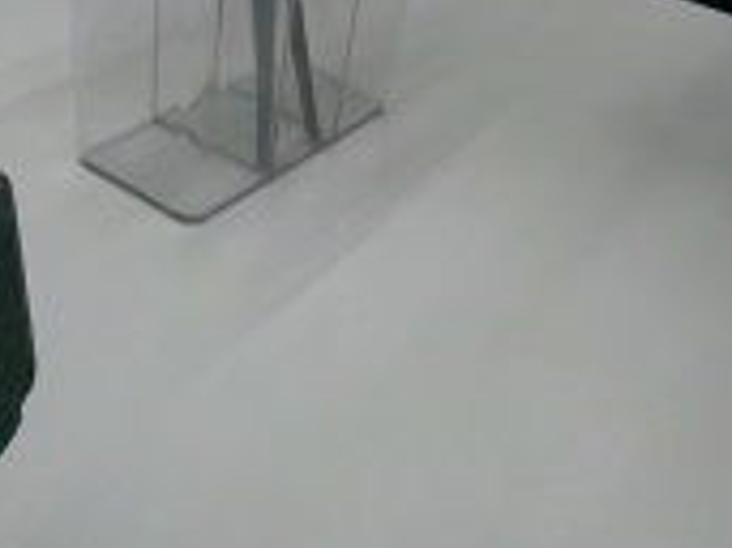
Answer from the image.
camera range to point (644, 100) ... 18 in
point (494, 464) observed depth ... 10 in
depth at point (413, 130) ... 16 in
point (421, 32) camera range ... 19 in
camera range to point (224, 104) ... 12 in
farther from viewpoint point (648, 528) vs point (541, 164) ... Point (541, 164)
